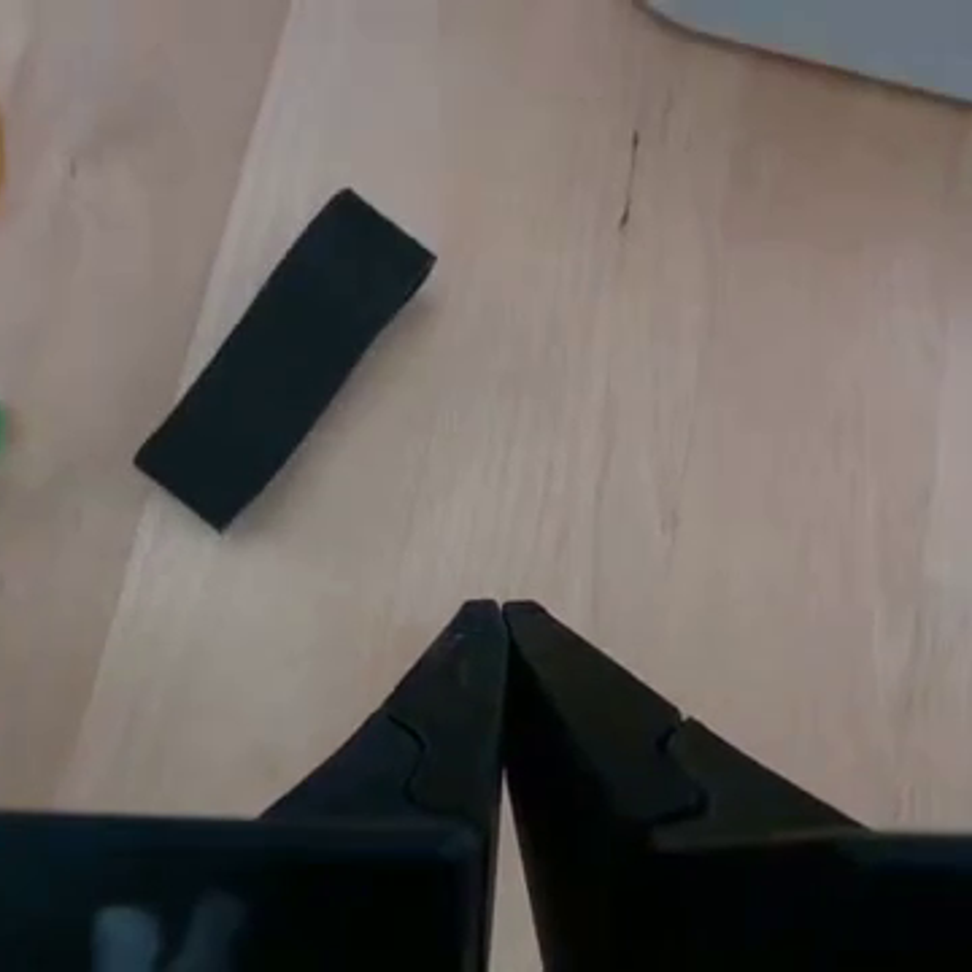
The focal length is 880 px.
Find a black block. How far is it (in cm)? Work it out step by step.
Pixel: (282, 355)
Opposite edges: (178, 498), (390, 221)
Apparent size = sqrt((390 - 178)**2 + (498 - 221)**2) = 349 px
Real size ~ 5.9 cm
Distance from the camera = focal length * real size / apparent size = 880 * 5.9 / 349 = 14.9 cm
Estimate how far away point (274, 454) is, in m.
0.144
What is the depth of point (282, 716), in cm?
14.4
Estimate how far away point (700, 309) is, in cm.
16.3
